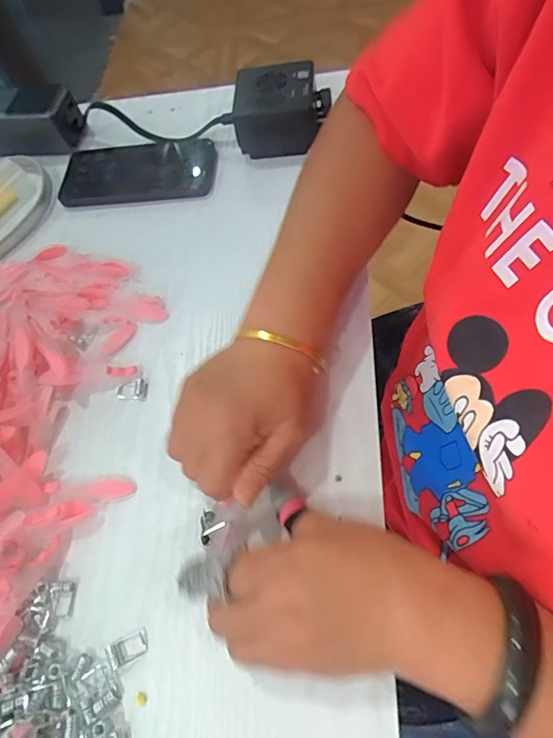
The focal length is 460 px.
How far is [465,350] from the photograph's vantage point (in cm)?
27.1

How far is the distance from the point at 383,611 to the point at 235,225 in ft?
1.143

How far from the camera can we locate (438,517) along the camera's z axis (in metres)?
0.332

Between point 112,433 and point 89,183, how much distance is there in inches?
10.76

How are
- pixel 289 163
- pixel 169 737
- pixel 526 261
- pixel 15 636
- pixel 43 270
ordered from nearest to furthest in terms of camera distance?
pixel 526 261
pixel 169 737
pixel 15 636
pixel 43 270
pixel 289 163

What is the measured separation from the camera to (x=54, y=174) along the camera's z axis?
49.5cm

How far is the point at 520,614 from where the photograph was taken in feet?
0.729

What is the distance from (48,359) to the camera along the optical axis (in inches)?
14.18

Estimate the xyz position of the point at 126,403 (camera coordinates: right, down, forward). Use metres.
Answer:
(-0.118, 0.027, 0.361)

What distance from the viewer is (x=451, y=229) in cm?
28.7

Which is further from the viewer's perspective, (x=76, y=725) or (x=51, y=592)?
(x=51, y=592)

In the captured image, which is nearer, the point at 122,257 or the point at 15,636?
the point at 15,636

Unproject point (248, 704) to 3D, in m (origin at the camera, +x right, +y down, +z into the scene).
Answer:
(-0.016, 0.191, 0.262)

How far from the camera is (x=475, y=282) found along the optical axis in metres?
0.259

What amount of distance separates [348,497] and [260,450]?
0.230ft

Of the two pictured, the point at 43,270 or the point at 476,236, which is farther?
the point at 43,270

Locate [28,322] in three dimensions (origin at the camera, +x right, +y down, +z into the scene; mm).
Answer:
(-207, -39, 385)

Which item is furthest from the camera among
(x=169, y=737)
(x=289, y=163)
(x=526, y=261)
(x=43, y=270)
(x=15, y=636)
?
(x=289, y=163)

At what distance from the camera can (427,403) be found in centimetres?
36.6

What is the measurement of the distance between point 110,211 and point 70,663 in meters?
0.382

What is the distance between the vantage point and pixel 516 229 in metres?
0.227

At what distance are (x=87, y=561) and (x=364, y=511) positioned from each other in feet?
0.620

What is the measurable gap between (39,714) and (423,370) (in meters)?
0.343
